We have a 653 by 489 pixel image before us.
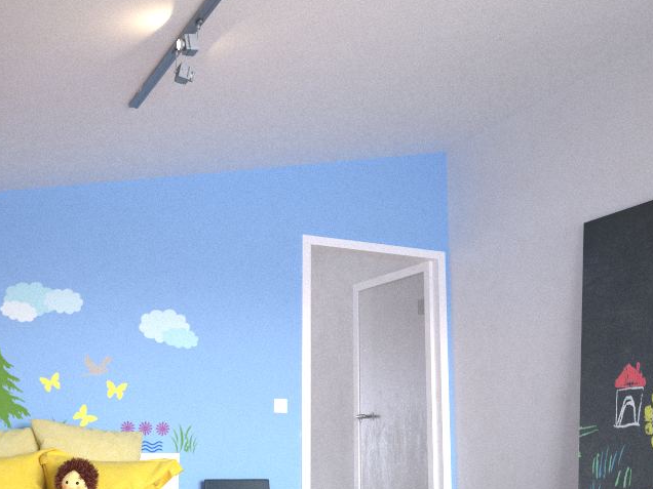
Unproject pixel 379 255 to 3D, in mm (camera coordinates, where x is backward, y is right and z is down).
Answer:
(-5849, 339, 74)

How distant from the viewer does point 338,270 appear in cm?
741

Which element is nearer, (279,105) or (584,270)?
(279,105)

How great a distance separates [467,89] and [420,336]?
6.12 ft

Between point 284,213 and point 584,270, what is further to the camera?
point 284,213

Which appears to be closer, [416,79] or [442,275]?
[416,79]

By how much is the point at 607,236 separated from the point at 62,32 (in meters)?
2.91

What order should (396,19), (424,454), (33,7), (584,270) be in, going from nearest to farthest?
(33,7)
(396,19)
(584,270)
(424,454)

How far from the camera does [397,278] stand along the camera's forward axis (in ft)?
20.6

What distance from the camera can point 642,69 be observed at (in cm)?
466

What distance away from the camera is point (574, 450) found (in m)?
4.76

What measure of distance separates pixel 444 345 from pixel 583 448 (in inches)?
58.1

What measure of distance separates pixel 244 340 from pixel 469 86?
1.89 metres

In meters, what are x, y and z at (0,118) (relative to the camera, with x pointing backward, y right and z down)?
(-3.70, -1.33, -0.51)

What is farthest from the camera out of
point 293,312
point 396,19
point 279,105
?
point 293,312

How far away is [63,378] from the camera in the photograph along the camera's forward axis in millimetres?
4708

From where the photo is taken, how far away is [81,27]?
3.02m

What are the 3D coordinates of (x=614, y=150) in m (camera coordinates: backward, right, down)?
(-4.76, 1.49, -0.48)

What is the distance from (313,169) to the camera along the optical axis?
5.68 meters

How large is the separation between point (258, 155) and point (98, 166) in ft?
3.07

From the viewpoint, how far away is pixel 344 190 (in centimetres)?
575

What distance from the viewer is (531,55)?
4422 mm

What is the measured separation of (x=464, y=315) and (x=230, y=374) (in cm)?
159
